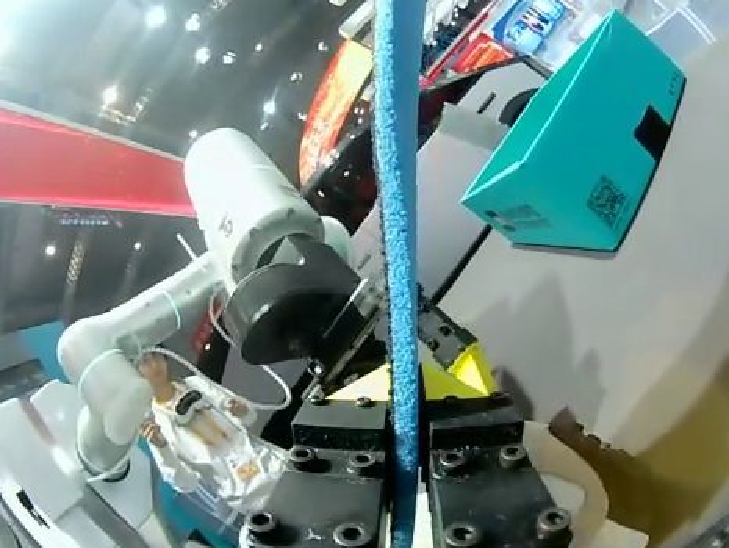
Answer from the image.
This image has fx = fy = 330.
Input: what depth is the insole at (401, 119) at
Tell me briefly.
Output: The depth of the insole at (401, 119) is 2.6 inches.
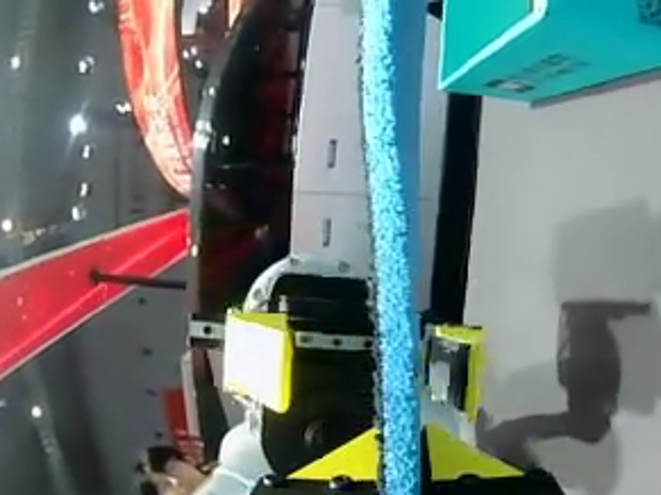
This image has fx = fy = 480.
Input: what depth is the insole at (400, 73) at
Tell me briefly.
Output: The depth of the insole at (400, 73) is 2.7 inches.
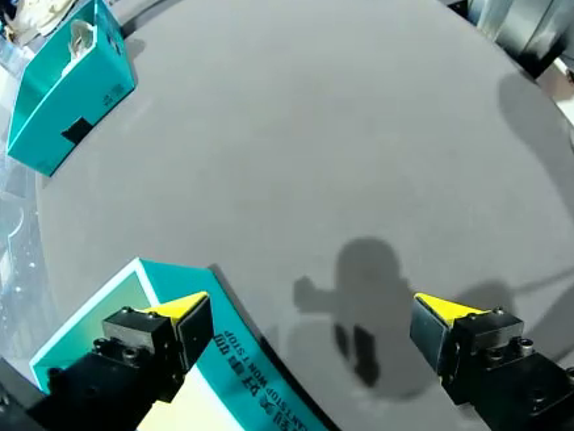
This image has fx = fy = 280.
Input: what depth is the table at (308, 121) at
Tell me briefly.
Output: The depth of the table at (308, 121) is 14.2 inches.
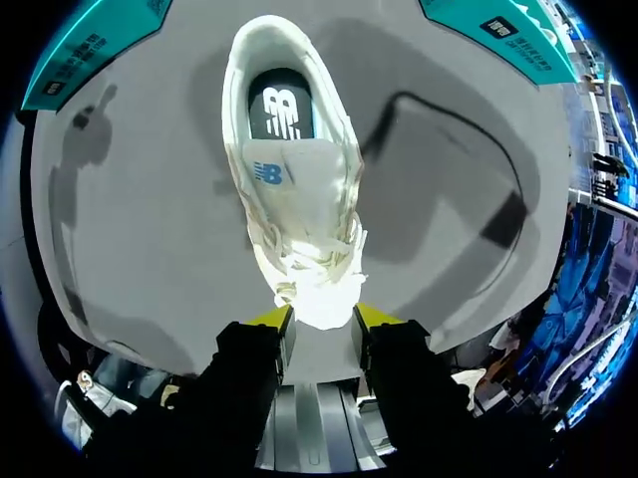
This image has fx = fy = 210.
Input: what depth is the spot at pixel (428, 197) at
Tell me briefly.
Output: The depth of the spot at pixel (428, 197) is 9.5 inches.
